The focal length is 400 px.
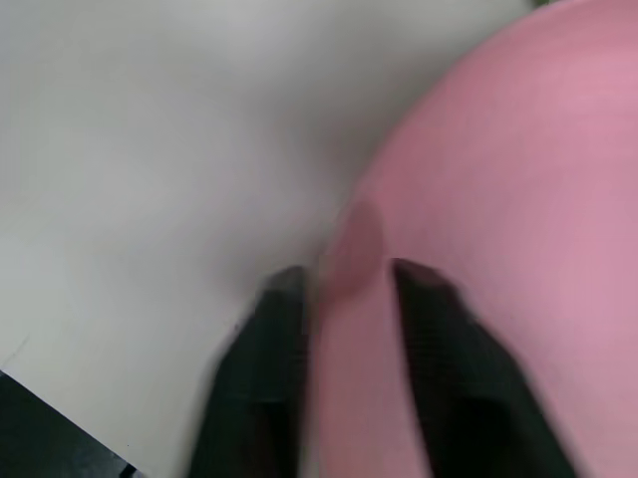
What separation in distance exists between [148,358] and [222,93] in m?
0.084

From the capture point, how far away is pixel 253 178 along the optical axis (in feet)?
0.407

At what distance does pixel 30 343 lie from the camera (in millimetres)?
109

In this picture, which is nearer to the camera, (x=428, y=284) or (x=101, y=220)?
(x=428, y=284)

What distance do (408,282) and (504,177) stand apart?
52mm

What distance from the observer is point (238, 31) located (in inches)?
5.11

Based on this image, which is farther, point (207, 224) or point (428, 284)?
point (207, 224)

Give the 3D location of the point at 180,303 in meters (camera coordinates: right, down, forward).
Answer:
(-0.038, 0.018, 0.115)

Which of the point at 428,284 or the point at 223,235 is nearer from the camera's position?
the point at 428,284

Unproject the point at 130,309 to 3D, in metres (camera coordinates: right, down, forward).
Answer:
(-0.053, 0.020, 0.113)

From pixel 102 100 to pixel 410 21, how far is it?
10.6 centimetres

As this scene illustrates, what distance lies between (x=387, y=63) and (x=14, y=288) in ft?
0.437

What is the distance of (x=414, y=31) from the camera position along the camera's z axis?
13.5cm

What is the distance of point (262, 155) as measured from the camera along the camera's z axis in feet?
0.412

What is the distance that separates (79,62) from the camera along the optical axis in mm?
120

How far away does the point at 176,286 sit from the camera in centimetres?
11.6

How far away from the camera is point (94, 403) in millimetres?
109

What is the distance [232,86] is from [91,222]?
0.200ft

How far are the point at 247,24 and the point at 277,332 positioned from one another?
0.109 metres

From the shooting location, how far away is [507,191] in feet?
0.365

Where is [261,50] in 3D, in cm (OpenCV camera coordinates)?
(-1.7, -6.4, 13.0)
